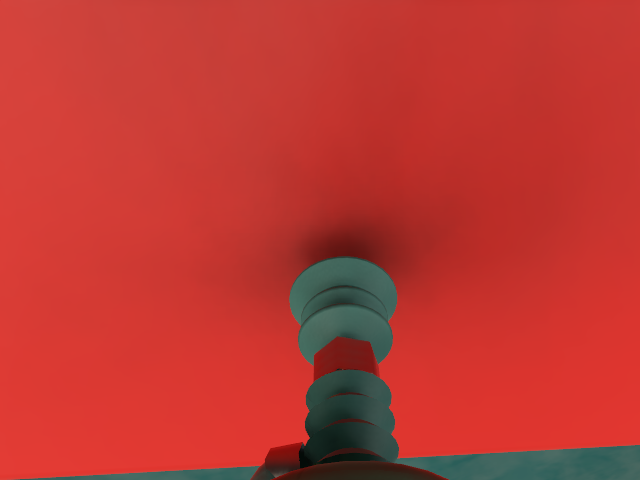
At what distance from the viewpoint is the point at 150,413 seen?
17.0cm

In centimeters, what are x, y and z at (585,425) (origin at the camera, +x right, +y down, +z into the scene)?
(9.6, 6.7, 19.3)

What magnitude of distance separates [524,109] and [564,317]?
7.1 cm

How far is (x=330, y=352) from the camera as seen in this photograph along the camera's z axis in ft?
0.339

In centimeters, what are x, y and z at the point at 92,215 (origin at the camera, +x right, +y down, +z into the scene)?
(-5.2, -0.6, 12.2)

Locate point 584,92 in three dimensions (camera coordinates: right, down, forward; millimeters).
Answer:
(55, -31, 112)

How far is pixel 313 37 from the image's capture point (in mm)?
101

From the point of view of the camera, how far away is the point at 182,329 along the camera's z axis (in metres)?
0.147

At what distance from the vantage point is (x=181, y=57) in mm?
101

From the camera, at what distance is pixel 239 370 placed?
0.160 metres

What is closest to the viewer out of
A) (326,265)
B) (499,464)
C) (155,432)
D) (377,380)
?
(377,380)

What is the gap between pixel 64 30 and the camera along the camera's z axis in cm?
9.7

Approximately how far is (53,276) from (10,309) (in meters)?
0.017

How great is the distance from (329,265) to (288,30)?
48 millimetres

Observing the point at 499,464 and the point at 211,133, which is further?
the point at 499,464

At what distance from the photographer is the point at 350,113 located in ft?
0.364

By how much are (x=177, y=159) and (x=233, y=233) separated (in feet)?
0.075

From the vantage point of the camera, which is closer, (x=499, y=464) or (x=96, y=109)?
(x=96, y=109)

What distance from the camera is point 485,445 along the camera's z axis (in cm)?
19.7

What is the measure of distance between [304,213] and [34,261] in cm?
6.6

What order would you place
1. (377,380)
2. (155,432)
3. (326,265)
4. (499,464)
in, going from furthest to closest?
(499,464), (155,432), (326,265), (377,380)

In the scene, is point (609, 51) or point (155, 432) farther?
point (155, 432)
